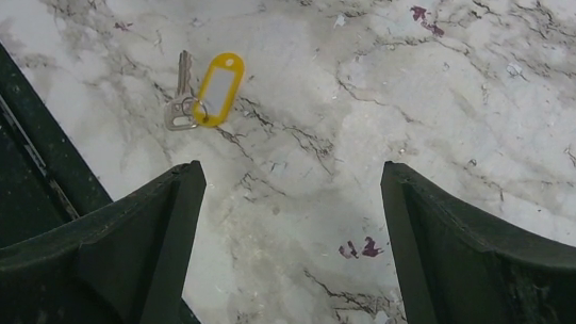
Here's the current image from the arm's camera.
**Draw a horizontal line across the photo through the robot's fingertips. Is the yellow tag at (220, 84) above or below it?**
Above

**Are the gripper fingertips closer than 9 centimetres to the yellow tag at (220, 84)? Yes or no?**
No

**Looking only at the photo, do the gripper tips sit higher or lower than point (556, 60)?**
Lower

